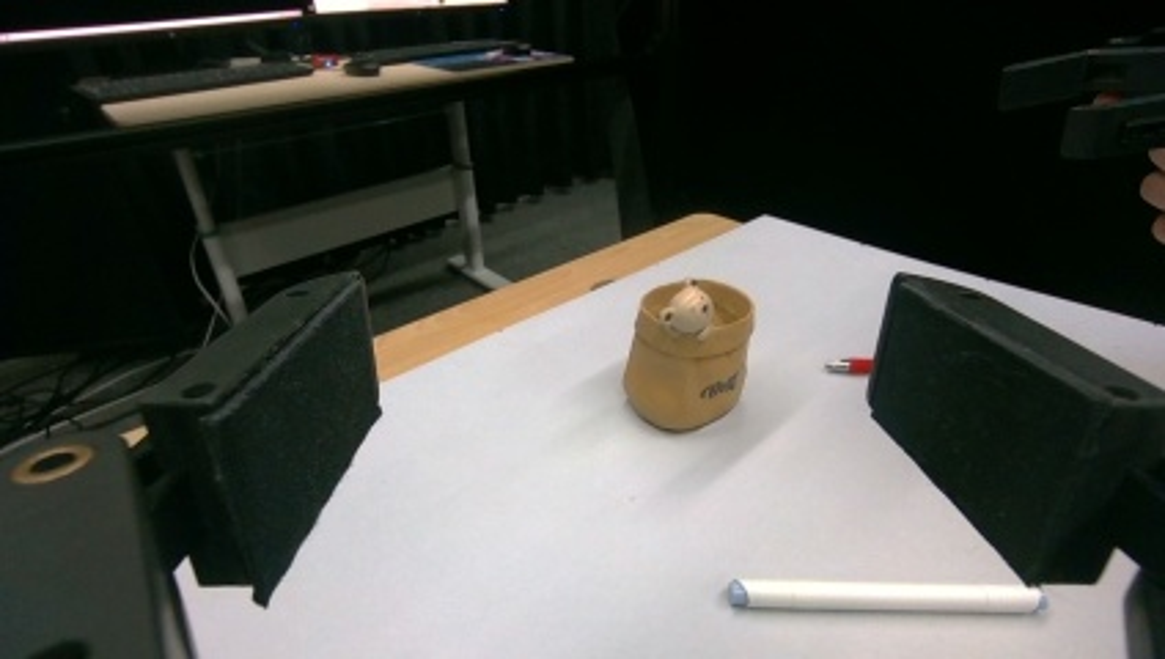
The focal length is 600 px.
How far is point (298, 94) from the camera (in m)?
1.139
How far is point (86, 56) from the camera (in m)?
1.405
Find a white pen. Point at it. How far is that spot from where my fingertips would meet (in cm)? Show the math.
Where the fingertips would meet: at (608, 304), depth ≈ 10.8 cm
White pen: at (886, 594), depth ≈ 28.4 cm
Forward = object depth - fingertip depth = 28.4 - 10.8 = 17.6 cm
Right of the fingertips ≈ 14.1 cm
Down from the fingertips ≈ 13.1 cm
Straight-line distance = √(forward² + right² + down²) = √(17.6² + 14.1² + 13.1²) = 26.1 cm
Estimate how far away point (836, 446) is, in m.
0.385
